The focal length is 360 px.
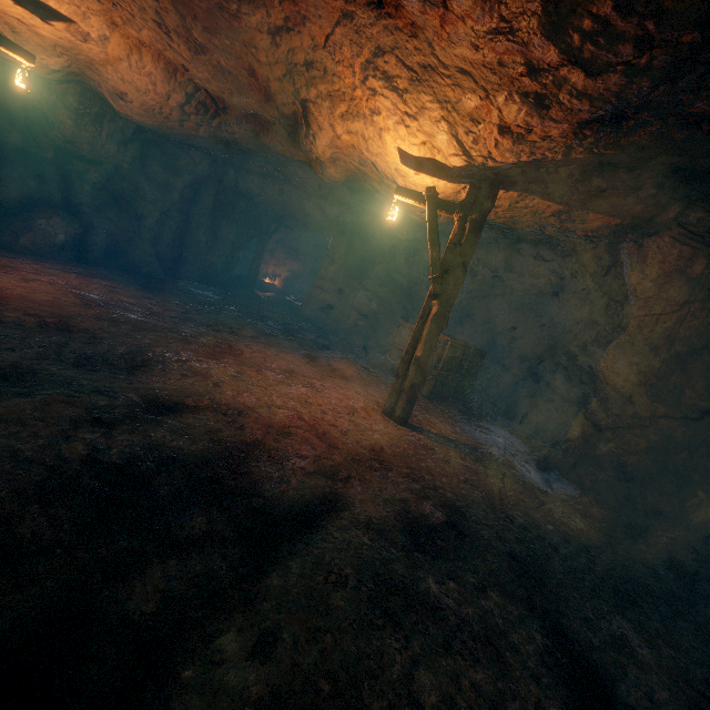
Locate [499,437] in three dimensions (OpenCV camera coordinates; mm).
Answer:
(3409, 1946, 8359)

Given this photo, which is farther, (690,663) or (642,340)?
(642,340)

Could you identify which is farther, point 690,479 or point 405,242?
point 405,242

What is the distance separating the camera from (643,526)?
5.71 meters

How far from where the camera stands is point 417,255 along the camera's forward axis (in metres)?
14.1

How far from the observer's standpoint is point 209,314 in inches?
386

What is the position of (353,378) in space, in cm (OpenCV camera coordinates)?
(-4, 61, 905)

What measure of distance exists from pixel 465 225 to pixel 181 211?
45.0ft

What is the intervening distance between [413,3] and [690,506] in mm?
9053

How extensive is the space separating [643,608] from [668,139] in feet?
17.9

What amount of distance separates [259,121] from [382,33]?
4.91 m

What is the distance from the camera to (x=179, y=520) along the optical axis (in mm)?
2914

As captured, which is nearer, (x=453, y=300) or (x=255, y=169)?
(x=453, y=300)

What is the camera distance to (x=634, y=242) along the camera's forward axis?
7.12 m

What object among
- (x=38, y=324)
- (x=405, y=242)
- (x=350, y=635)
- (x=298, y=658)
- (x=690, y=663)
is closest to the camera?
(x=298, y=658)

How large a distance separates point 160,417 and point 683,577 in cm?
700

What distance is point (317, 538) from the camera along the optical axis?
3146 mm

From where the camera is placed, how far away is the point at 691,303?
6.29 meters

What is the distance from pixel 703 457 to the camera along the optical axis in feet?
22.1

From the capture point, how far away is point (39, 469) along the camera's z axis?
277 centimetres

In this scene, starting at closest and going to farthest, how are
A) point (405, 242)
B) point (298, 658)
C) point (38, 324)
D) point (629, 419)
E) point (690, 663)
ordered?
1. point (298, 658)
2. point (690, 663)
3. point (38, 324)
4. point (629, 419)
5. point (405, 242)

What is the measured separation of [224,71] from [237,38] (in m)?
1.17

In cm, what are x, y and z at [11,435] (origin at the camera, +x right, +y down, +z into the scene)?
(-289, 68, 299)
